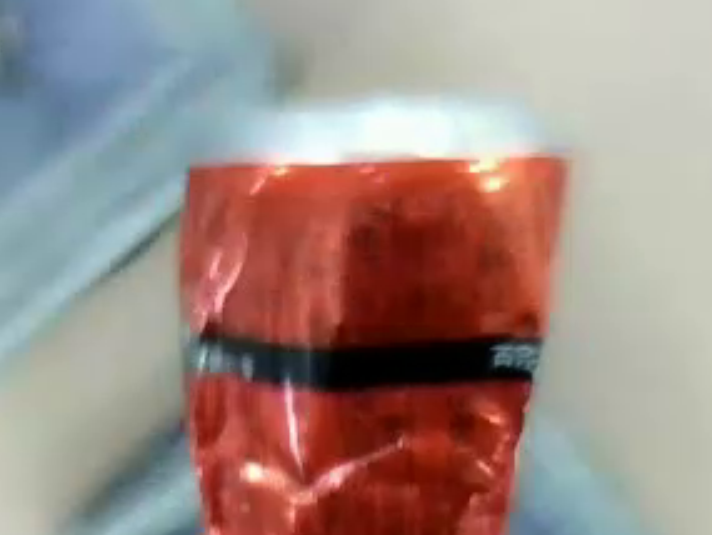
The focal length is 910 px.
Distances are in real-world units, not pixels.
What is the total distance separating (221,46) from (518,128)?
0.412ft

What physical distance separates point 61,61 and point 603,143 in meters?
0.225

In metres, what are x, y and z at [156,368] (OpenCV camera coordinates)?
(-0.087, 0.043, 0.391)

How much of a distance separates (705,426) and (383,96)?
0.222 metres

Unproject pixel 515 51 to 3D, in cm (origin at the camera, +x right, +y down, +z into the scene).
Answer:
(6.5, -8.9, 36.6)

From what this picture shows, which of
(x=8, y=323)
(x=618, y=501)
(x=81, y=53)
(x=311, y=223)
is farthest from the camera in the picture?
(x=618, y=501)

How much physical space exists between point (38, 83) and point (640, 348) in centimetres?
28.6

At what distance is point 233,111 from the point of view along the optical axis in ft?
1.122

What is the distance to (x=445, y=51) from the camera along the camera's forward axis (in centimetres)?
36.3

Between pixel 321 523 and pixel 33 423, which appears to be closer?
pixel 321 523

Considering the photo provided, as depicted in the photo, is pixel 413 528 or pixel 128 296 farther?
pixel 128 296

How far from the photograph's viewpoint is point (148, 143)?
351 millimetres

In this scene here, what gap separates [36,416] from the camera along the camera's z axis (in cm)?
39.3

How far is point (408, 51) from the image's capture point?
0.363 meters

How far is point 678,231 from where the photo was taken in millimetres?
392

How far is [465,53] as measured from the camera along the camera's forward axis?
365 millimetres

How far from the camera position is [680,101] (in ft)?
1.232
